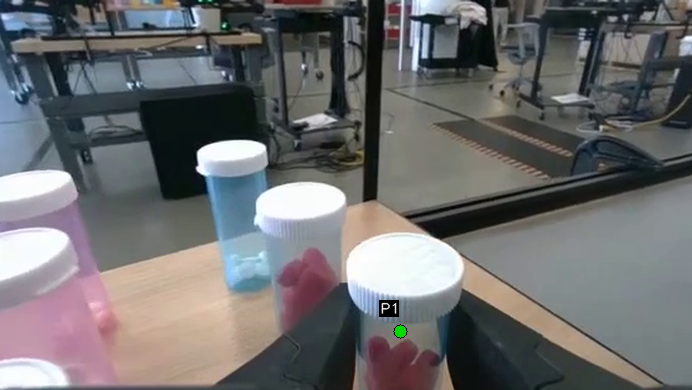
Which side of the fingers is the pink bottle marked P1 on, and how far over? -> 0.002 m to the left
